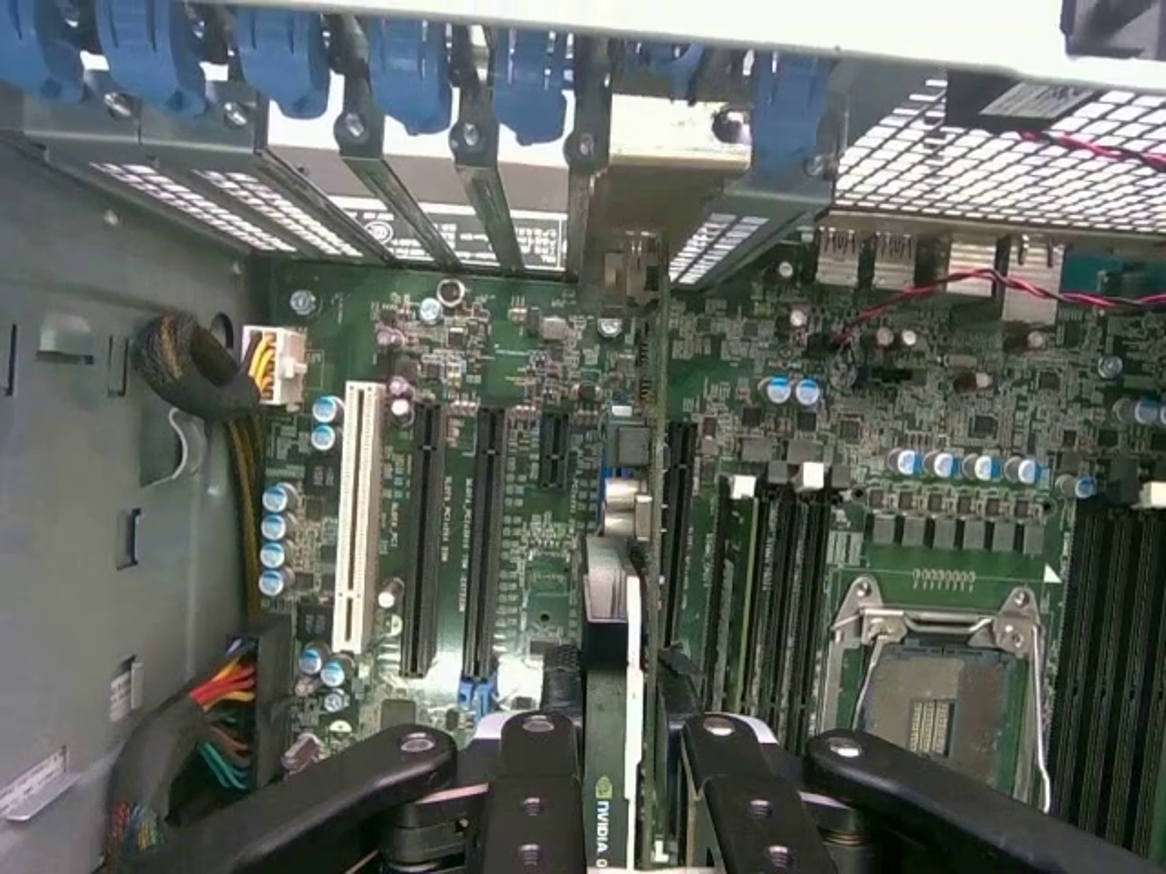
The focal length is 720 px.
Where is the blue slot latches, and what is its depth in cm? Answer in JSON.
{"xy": [390, 55], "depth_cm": 11.0}
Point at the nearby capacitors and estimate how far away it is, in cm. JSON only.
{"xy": [272, 527], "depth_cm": 22.9}
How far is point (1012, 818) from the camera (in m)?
0.08
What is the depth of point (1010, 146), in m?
0.14
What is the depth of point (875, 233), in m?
0.22
